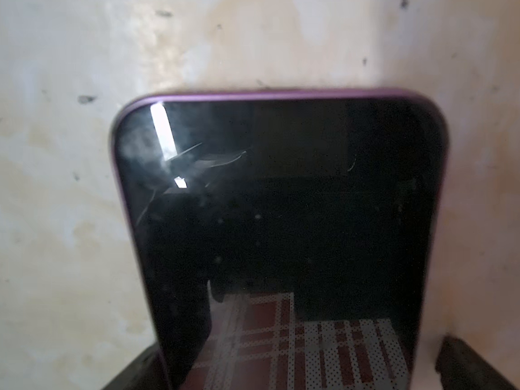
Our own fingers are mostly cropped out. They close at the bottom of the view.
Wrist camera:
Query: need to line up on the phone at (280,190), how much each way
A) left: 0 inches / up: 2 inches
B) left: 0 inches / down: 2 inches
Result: A) left: 0 inches / up: 2 inches
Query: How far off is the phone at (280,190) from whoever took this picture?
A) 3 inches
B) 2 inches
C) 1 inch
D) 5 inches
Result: A) 3 inches
